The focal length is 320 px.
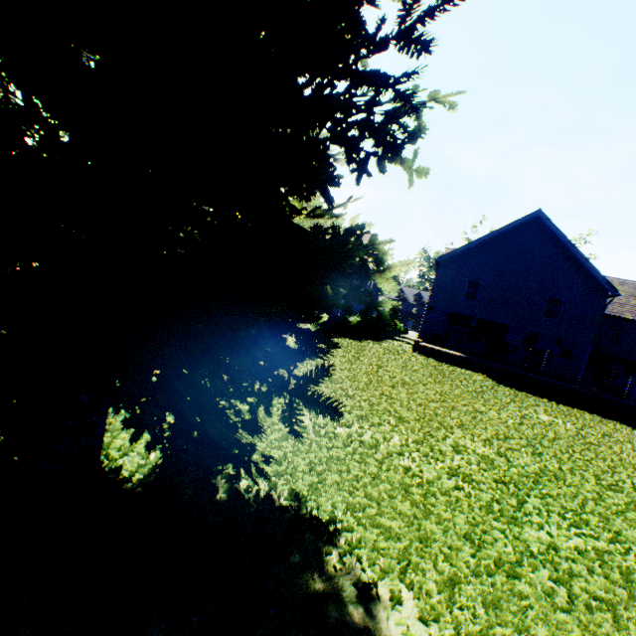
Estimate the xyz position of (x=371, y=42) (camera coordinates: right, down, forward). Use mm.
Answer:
(289, -1497, 1727)

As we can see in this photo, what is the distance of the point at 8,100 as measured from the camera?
4.68ft

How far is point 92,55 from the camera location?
4.34ft

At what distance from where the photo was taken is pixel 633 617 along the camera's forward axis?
310cm

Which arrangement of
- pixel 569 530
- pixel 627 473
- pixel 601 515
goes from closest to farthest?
pixel 569 530
pixel 601 515
pixel 627 473

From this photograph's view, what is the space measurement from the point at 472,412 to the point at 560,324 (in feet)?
53.6

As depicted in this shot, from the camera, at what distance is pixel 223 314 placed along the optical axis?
1.89 m

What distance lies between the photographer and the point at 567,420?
39.7ft

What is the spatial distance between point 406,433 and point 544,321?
65.4ft

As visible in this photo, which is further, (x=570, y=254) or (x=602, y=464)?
(x=570, y=254)

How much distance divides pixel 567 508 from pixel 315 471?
4.10 m

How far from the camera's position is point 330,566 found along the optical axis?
9.30 feet

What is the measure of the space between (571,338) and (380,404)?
1967cm

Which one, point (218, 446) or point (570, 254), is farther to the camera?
point (570, 254)

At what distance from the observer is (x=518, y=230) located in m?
21.8

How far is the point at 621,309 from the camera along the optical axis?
28.1 m

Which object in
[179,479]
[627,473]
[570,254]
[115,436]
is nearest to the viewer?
[179,479]

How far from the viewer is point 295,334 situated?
3.04 metres

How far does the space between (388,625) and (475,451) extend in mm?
4598

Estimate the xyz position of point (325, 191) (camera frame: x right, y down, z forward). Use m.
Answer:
(0.06, -1.03, 2.59)

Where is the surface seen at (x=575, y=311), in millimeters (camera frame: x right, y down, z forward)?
(16662, -417, 20547)

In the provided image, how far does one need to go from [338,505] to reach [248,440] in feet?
4.98

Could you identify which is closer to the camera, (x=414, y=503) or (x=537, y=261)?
(x=414, y=503)
